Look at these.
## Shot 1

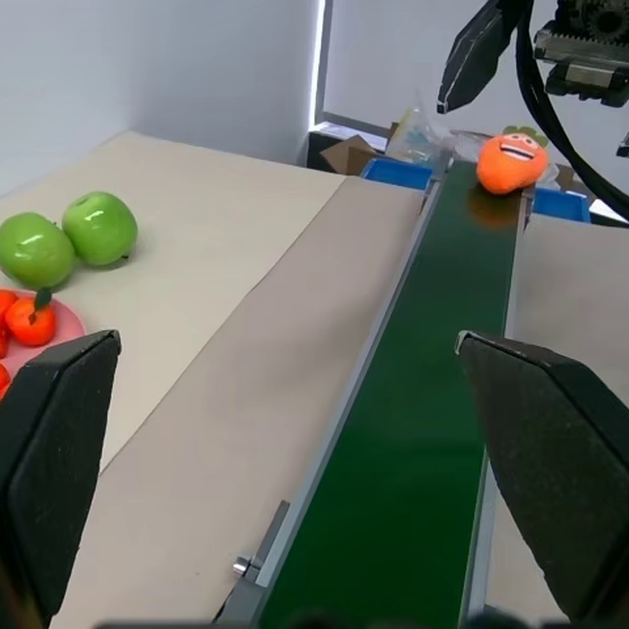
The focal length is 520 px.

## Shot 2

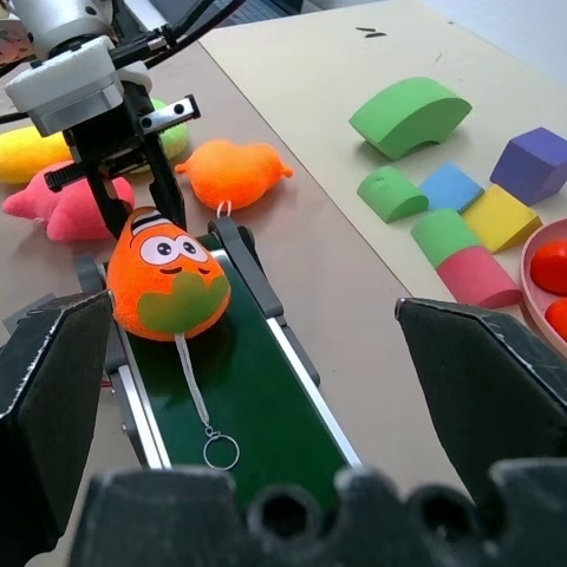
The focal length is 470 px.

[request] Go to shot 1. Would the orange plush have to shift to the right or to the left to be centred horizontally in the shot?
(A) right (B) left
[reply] B
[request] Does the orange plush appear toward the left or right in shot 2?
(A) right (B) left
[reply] B
